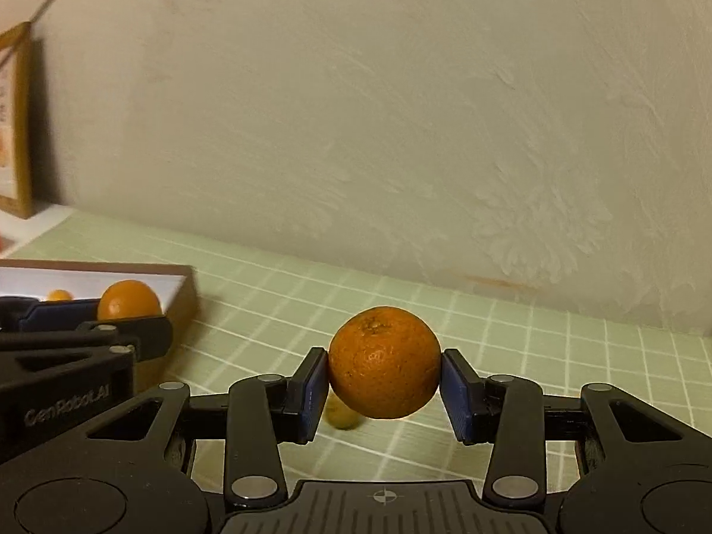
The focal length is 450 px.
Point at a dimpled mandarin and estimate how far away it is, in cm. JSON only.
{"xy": [383, 355], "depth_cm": 13.0}
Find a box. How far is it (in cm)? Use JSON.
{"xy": [3, 277], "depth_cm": 38.5}
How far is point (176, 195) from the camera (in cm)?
56.0
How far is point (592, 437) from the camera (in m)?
0.07
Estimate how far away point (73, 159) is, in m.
0.62
